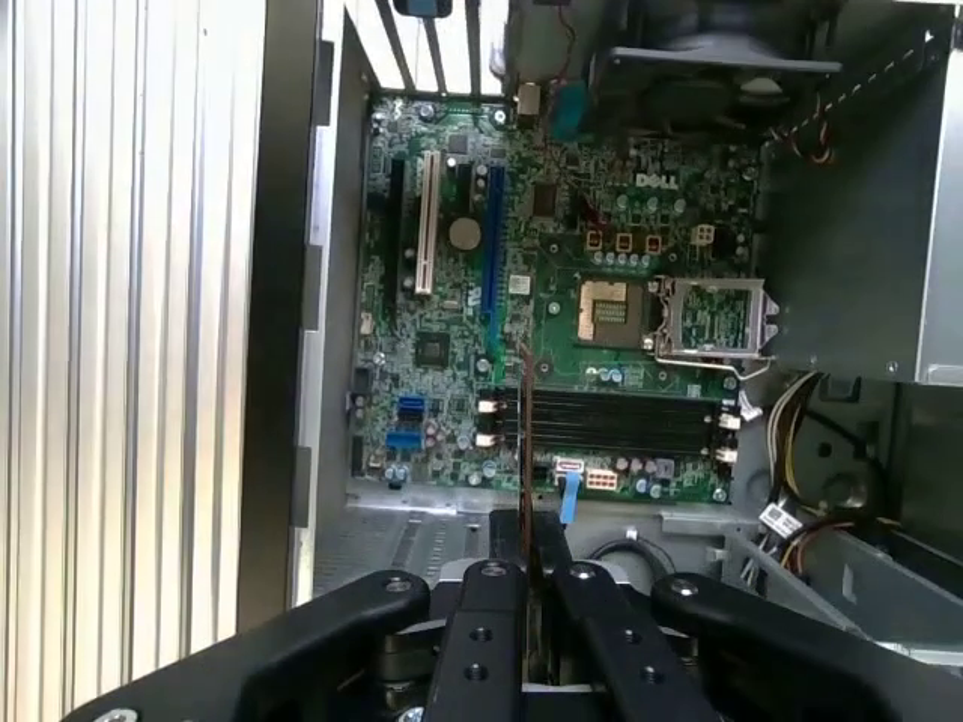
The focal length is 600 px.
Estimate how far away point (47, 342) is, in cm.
39.8
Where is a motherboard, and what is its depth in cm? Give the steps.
Position in the image: (593, 256)
Edges: (360, 290), (765, 315)
Apparent size = √((765 - 360)² + (315 - 290)²) = 406 px
Real size ≈ 24.7 cm
Depth = focal length × real size / apparent size = 600 × 24.7 / 406 = 36.5 cm
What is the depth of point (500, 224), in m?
0.372
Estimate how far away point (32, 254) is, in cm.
39.4
